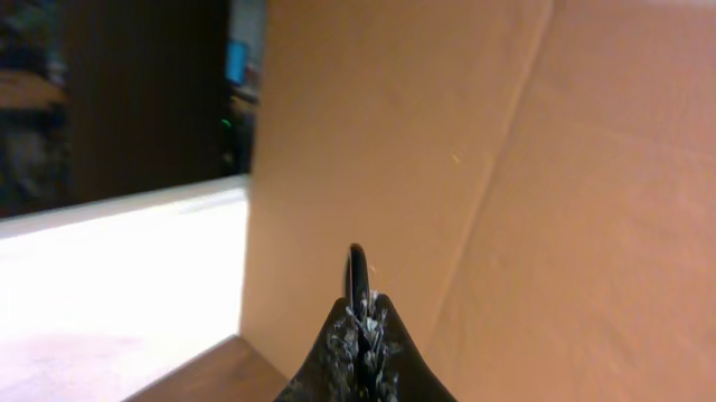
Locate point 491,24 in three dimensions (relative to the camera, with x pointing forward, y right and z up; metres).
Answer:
(0.394, 0.150, 0.192)

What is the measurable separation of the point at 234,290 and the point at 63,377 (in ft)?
1.04

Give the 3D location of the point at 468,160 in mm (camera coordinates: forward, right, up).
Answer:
(441, 138, 48)

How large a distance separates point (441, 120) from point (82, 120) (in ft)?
2.00

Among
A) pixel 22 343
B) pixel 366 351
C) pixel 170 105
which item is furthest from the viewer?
pixel 170 105

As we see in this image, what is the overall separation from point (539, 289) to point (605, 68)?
0.814ft

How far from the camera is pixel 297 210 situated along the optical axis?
0.64 meters

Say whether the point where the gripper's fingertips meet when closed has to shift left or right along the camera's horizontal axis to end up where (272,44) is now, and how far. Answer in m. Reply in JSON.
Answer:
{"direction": "left", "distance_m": 0.133}

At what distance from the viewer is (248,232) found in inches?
28.98

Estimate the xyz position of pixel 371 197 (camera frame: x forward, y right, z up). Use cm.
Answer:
(53.7, 2.5, 0.3)

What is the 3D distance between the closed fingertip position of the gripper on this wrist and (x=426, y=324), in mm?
472

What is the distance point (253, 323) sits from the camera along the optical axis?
801mm

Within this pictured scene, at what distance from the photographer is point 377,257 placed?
55.7cm

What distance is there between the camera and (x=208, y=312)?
75.9 cm

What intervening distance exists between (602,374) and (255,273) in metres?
0.60

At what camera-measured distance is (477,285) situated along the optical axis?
0.47 m

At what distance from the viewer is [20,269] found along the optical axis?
1.464 ft

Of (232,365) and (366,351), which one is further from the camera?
(232,365)

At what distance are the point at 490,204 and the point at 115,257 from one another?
1.776ft

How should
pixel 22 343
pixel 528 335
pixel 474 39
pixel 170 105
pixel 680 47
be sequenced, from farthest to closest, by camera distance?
pixel 170 105 > pixel 22 343 > pixel 528 335 > pixel 474 39 > pixel 680 47

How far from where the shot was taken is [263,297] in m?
0.76

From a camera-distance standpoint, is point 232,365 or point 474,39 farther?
point 232,365

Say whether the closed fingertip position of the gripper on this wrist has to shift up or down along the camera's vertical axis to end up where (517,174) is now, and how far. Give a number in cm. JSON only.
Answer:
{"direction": "up", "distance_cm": 6.3}

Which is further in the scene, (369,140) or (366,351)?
(369,140)

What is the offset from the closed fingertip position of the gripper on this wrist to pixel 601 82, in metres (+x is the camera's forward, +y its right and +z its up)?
(0.256, 0.241, 0.149)

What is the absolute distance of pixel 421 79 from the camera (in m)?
0.45

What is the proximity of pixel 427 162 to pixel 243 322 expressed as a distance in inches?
23.47
